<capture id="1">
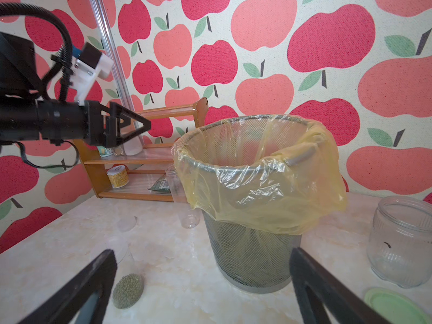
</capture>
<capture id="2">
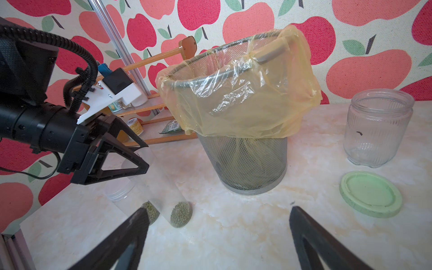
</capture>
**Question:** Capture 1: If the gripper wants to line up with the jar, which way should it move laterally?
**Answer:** right

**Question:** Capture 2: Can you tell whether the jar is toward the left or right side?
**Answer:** right

